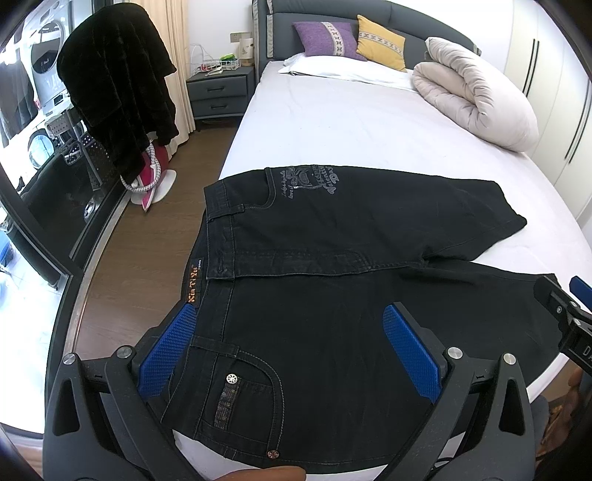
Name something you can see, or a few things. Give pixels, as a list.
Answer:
- white bed [333,129]
- rack [118,81]
- nightstand [218,88]

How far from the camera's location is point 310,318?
257 mm

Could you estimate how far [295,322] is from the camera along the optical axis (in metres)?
0.254

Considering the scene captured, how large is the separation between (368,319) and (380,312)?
0.019 metres

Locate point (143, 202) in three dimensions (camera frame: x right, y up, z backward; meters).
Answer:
(-0.890, 0.235, -1.150)

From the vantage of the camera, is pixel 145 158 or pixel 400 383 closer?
pixel 400 383

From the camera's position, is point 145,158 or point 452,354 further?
point 145,158

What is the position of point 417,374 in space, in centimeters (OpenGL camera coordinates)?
(5.2, -5.5, -7.2)

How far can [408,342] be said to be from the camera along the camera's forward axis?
8.5cm

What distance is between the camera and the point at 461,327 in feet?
0.788

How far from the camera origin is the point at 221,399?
191 millimetres

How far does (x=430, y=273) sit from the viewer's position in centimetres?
29.0

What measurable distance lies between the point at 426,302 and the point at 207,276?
29.9 cm

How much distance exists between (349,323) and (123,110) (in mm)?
1194

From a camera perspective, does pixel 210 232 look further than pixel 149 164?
No

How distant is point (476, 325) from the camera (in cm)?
23.9

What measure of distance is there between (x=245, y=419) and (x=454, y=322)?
0.957 ft

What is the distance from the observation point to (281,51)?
125.6 cm
